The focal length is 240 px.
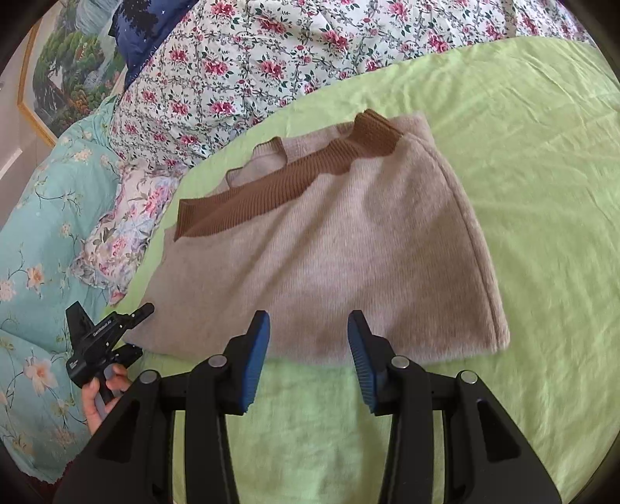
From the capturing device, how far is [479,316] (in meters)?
0.100

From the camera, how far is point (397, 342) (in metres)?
0.127

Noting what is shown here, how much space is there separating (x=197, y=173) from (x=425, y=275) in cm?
57.7

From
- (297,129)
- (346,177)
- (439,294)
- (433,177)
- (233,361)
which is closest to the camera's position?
(233,361)

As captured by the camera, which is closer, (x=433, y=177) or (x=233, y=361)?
(x=233, y=361)

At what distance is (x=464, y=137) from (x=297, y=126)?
273 mm

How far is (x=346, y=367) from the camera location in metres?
0.156

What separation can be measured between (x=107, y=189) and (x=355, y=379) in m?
0.822

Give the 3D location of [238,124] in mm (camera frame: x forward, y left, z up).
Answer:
(480, 162, 322)

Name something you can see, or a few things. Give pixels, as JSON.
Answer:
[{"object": "green sheet", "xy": [543, 155]}]

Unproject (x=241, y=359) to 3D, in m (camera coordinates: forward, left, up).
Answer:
(0.082, 0.025, -0.037)

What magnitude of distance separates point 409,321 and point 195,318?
216 millimetres

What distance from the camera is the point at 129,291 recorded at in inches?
19.80

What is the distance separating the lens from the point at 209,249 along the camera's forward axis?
0.943 ft

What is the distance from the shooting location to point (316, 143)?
30.3 cm

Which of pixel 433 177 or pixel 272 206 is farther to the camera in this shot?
pixel 272 206

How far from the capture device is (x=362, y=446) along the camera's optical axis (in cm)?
11.8

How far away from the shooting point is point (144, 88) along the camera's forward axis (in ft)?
1.232
